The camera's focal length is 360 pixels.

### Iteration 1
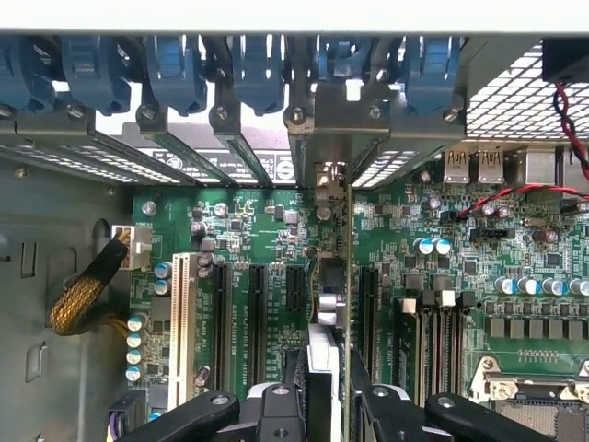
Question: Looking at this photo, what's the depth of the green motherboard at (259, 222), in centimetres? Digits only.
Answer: 20.8


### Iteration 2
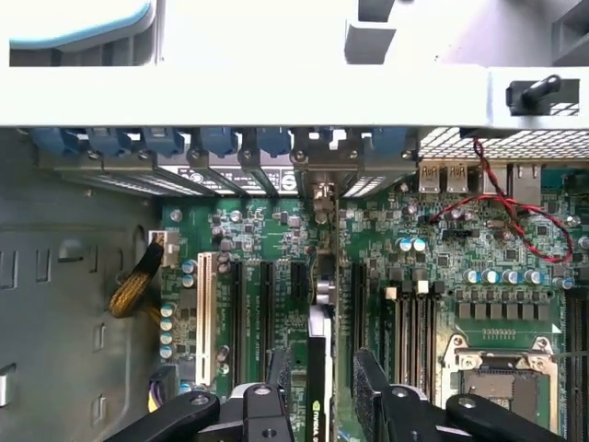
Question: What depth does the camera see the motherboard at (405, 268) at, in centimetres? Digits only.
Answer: 24.7

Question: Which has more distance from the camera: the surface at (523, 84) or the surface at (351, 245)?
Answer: surface at (351, 245)

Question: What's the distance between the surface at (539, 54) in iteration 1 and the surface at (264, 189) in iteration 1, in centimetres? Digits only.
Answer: 14.2

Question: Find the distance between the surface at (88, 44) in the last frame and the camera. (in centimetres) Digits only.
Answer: 25.4

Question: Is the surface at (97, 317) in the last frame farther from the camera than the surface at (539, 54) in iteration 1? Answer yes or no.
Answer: yes

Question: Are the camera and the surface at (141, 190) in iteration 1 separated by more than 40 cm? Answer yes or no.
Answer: no

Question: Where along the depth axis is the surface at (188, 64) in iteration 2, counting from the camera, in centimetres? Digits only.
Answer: 27.1

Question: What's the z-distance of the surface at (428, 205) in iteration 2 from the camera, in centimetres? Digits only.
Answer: 24.7

